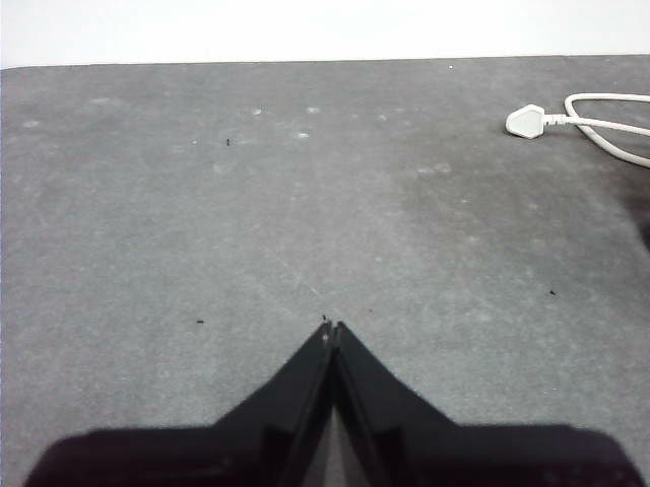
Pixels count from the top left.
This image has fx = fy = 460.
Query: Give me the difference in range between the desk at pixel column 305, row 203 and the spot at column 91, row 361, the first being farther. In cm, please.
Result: 12.5
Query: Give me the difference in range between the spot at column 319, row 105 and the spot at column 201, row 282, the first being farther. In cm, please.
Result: 24.5
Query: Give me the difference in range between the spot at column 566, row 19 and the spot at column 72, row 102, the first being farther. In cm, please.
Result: 16.7
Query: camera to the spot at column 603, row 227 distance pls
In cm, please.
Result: 34.8
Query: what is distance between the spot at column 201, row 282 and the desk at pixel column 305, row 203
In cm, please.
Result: 11.3
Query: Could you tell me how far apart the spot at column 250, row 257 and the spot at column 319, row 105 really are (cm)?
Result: 28.5
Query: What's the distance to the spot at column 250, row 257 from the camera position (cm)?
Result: 31.1
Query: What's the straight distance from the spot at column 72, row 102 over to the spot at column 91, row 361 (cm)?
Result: 39.6
